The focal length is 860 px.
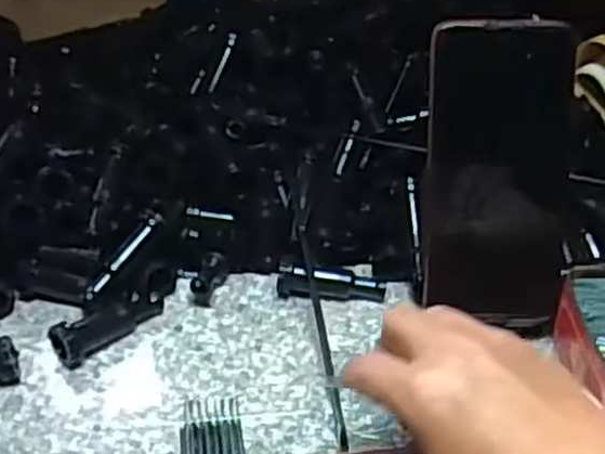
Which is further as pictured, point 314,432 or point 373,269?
point 373,269

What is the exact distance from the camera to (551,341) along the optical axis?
1.659 feet

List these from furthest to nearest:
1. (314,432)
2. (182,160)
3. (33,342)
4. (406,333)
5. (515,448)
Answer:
1. (182,160)
2. (33,342)
3. (314,432)
4. (406,333)
5. (515,448)

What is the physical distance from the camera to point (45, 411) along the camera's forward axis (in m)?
0.473

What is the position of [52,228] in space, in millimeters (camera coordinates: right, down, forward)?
(-153, 1, 540)

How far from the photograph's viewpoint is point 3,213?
0.531 meters

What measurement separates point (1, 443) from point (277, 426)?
0.143 meters

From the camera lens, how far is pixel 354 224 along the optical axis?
21.71 inches

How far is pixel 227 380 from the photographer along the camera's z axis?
488 millimetres

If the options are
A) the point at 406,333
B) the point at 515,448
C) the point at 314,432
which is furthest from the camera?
the point at 314,432

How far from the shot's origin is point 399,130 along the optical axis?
56.3 centimetres

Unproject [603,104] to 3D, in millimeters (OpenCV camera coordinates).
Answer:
(207, -84, 584)

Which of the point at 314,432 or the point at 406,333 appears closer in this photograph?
the point at 406,333

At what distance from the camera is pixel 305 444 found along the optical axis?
451 millimetres

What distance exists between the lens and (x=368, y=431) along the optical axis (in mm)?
449

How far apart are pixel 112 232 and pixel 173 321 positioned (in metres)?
0.068

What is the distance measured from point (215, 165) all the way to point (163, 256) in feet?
0.237

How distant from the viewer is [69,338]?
1.597 feet

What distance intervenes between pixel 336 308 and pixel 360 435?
0.344ft

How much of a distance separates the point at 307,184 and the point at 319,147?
41mm

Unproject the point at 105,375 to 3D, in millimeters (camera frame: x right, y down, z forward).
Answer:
(-111, 84, 494)

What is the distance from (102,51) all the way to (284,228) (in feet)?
0.731

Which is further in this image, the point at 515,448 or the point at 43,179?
the point at 43,179
